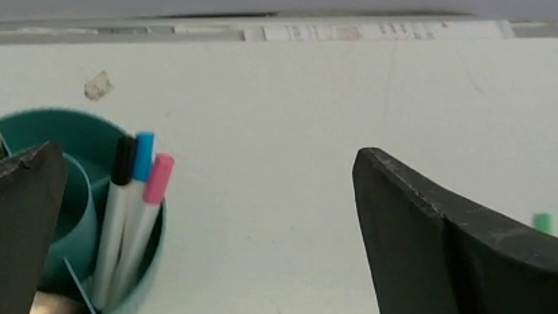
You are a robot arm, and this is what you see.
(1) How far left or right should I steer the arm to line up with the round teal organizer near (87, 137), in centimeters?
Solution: 9.0 cm left
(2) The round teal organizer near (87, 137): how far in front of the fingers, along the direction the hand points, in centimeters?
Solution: 12.8 cm
